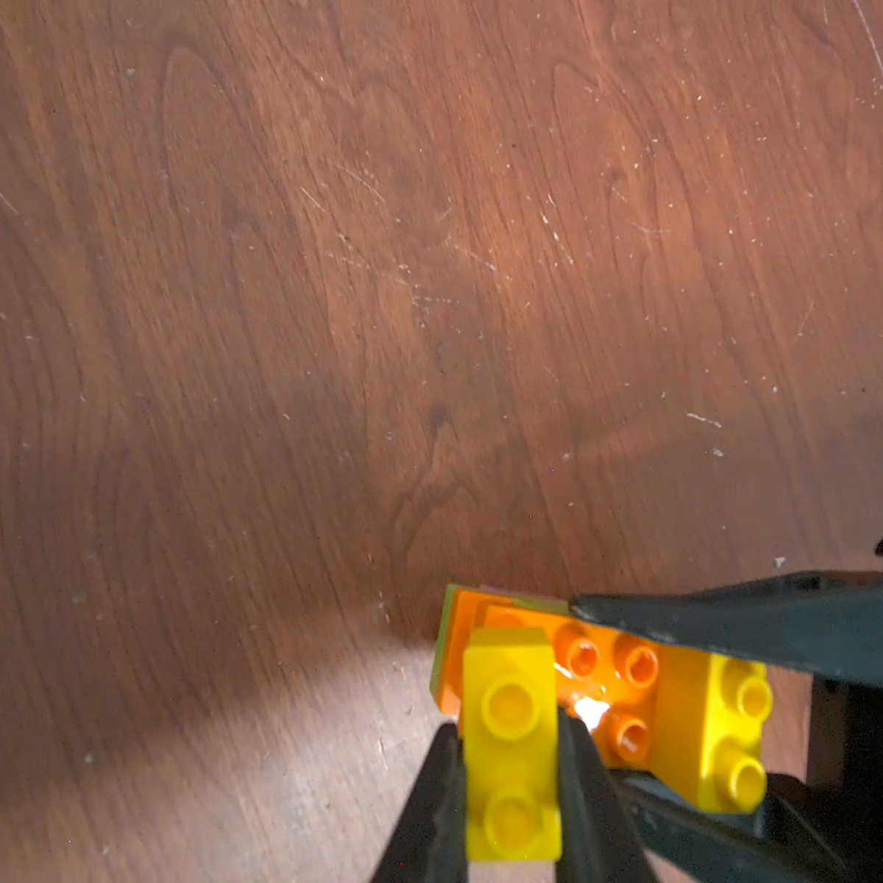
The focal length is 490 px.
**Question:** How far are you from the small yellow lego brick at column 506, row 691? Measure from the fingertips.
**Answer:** Approximately 2.3 cm

